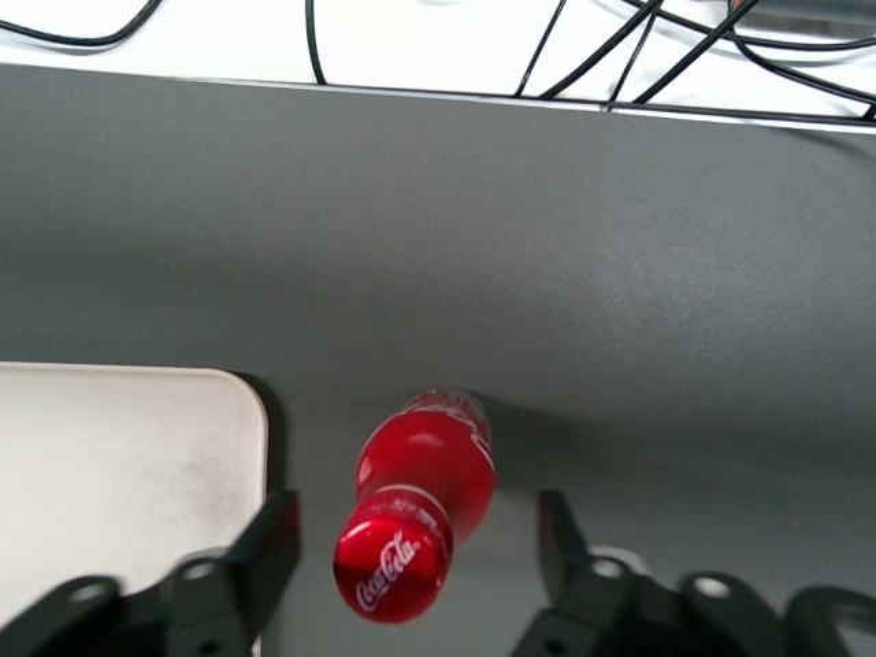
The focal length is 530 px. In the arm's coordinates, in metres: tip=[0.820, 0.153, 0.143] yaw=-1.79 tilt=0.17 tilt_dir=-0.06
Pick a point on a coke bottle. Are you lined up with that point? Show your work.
Coke bottle: at (418, 513)
Going straight down, the gripper lands at: (411, 510)
Error right in the picture ≈ 0.004 m
Error up in the picture ≈ 0.006 m
Picture right, in the arm's axes = (cos(yaw), sin(yaw)) = (cos(-1.79), sin(-1.79)) = (-0.217, -0.976)
Picture up, in the arm's axes = (-sin(yaw), cos(yaw)) = (0.976, -0.217)
Move = error right · picture right + error up · picture up = 0.004 · (-0.217, -0.976) + 0.006 · (0.976, -0.217) = (0.005, -0.005) m
Target = tip + move = (0.820, 0.153) + (0.005, -0.005) = (0.825, 0.148) m
Length of the move = √(0.005² + (-0.005)²) = 0.007 m
Lined up (within 0.02 m)? 0.007 < 0.02, so yes
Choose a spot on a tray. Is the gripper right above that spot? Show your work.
Tray: at (125, 479)
Going straight down, the gripper lands at: (411, 510)
Error right in the picture ≈ -0.182 m
Error up in the picture ≈ -0.025 m (measured parallel to the ground, though from here the point appears above the landing spot)
Picture right, in the arm's axes = (cos(yaw), sin(yaw)) = (cos(-1.79), sin(-1.79)) = (-0.217, -0.976)
Picture up, in the arm's axes = (-sin(yaw), cos(yaw)) = (0.976, -0.217)
Move = error right · picture right + error up · picture up = -0.182 · (-0.217, -0.976) + (-0.025) · (0.976, -0.217) = (0.015, 0.183) m
Target = tip + move = (0.820, 0.153) + (0.015, 0.183) = (0.835, 0.336) m
Length of the move = √(0.015² + 0.183²) = 0.184 m
Lined up (within 0.02 m)? 0.184 ≥ 0.02, so no
